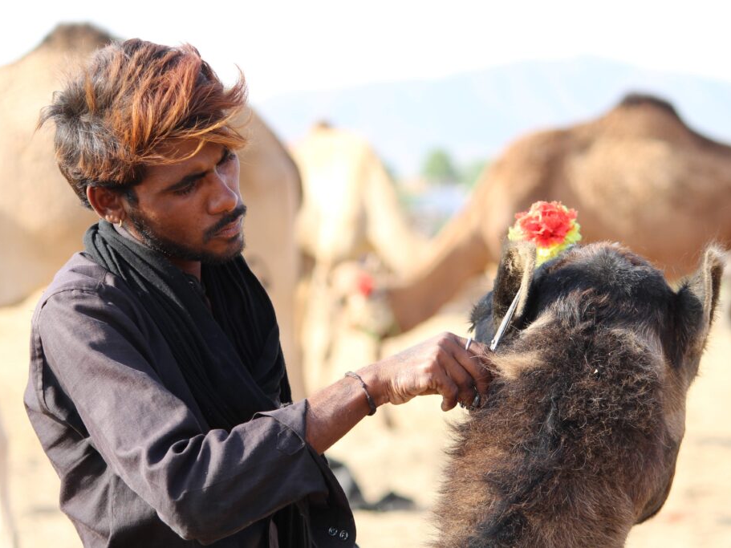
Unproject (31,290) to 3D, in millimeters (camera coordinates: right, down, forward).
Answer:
(-2122, 102, 6030)

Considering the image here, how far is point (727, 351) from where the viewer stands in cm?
1292

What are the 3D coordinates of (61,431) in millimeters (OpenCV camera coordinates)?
(-584, 302, 1820)

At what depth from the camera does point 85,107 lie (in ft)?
6.18

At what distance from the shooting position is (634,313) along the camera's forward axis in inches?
78.0

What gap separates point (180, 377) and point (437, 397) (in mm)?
8184

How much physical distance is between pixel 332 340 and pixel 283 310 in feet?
9.82

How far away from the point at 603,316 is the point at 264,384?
74 centimetres

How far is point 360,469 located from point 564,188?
2.94 m

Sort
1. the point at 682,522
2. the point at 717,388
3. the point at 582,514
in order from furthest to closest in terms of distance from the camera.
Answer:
the point at 717,388 → the point at 682,522 → the point at 582,514

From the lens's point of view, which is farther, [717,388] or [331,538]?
[717,388]

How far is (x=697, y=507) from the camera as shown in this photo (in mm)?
6708

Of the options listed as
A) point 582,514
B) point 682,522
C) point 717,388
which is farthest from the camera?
point 717,388

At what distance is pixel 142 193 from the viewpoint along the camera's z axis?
6.18ft

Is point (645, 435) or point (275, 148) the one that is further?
point (275, 148)

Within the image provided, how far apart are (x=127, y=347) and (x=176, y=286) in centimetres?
25

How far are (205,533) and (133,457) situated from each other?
173 millimetres

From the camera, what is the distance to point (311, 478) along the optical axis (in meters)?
1.63

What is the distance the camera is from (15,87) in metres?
6.08

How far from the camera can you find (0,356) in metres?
11.2

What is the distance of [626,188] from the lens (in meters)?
7.93

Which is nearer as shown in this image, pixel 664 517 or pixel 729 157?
pixel 664 517

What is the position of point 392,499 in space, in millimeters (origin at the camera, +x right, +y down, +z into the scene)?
(188, 1550, 6511)
